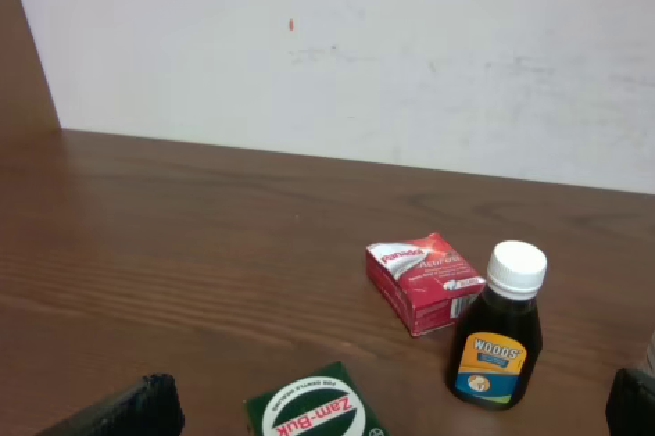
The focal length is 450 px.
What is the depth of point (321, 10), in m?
0.53
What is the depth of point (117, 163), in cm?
56.9
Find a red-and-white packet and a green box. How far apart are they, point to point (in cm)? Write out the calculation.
Red-and-white packet: pixel (428, 281), depth: about 34.4 cm
Green box: pixel (311, 418), depth: about 24.7 cm
Difference in the image plane: about 9.8 cm
Depth difference = 34.4 - 24.7 = 9.7 cm
Total distance = sqrt(difference in the image plane^2 + depth difference^2) = sqrt(9.8^2 + 9.7^2) = 13.8 cm
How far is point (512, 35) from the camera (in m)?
0.51
